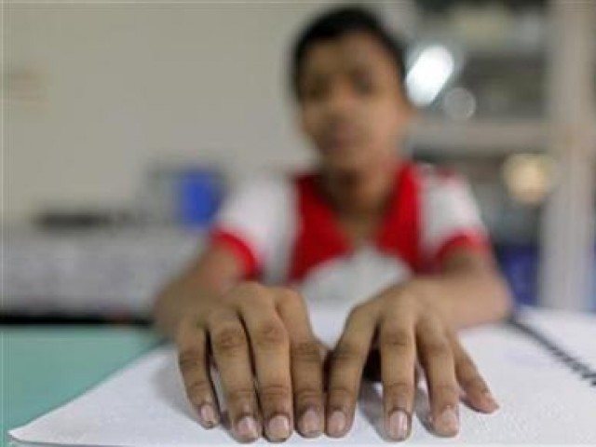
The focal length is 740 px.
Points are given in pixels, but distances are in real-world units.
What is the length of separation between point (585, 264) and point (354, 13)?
1744 millimetres

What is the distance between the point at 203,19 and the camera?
7.91ft

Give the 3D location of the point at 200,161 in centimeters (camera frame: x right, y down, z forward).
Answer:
(-32, -20, 246)

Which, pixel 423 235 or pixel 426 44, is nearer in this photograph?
pixel 423 235

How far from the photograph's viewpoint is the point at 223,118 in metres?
2.43

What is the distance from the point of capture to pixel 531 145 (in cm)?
247

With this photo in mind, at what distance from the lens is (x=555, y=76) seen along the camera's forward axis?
2410mm

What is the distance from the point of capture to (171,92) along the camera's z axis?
2428 mm

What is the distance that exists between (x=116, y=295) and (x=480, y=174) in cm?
133

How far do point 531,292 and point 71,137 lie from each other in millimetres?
1626

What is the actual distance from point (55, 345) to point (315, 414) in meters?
0.41

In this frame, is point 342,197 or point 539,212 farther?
point 539,212

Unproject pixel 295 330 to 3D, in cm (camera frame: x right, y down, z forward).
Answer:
(0, 6, 43)

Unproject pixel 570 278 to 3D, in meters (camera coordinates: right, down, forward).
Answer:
(0.90, 0.18, 2.45)

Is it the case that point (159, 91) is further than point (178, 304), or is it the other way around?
point (159, 91)

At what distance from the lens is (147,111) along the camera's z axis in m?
2.44

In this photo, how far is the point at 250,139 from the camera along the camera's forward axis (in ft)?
7.95

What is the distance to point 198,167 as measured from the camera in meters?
2.45

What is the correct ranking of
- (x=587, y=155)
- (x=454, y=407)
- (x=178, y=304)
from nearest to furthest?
(x=454, y=407)
(x=178, y=304)
(x=587, y=155)

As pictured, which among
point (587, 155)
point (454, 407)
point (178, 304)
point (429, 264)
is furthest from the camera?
point (587, 155)

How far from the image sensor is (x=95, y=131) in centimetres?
244

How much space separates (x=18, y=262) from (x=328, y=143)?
1.40m

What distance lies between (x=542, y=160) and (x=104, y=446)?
7.75ft
